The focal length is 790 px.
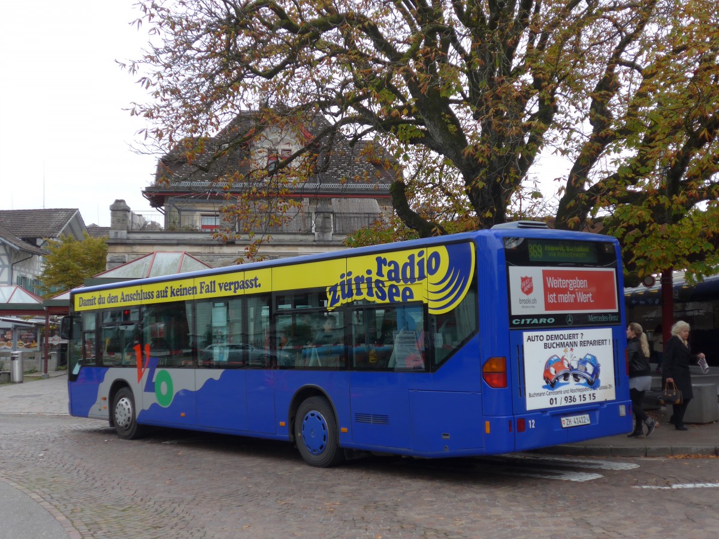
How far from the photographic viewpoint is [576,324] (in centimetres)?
950

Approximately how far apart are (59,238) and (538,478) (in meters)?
52.0

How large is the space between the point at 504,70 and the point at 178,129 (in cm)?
609

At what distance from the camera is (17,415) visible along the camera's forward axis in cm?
2080

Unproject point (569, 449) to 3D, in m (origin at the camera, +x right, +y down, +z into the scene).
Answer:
(2.99, 2.56, 11.30)

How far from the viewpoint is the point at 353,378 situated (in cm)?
1026

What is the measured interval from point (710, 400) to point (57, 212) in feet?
210

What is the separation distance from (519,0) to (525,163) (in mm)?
3274

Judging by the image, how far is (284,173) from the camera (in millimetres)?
17172

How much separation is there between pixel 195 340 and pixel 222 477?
335 cm

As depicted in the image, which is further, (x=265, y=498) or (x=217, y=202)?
(x=217, y=202)

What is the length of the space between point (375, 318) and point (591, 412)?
9.27ft

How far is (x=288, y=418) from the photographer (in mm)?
11273

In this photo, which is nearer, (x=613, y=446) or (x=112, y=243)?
(x=613, y=446)

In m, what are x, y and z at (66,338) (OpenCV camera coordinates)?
(-6.06, 1.43, 16.41)

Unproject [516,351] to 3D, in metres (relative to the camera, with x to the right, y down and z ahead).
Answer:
(1.74, 0.91, 8.78)

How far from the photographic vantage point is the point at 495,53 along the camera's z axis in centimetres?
1377

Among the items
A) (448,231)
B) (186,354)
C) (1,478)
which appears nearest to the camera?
(1,478)

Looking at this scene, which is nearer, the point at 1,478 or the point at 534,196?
the point at 1,478

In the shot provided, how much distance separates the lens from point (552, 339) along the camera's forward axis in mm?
9203

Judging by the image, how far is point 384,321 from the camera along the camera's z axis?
9.87 metres

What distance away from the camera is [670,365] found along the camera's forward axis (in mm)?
12867

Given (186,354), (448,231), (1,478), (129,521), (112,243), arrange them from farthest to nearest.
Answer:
(112,243)
(448,231)
(186,354)
(1,478)
(129,521)
